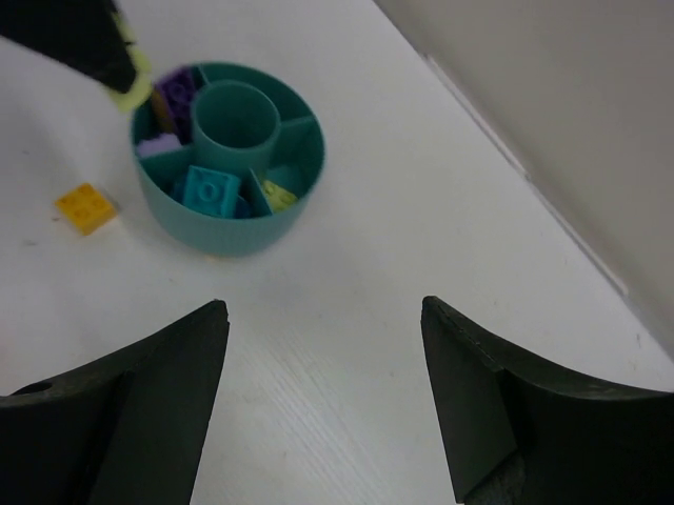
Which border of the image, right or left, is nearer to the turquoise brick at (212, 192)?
left
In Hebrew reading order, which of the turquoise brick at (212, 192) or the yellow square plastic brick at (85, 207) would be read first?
the turquoise brick
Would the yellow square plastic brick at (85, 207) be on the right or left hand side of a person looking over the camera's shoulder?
left
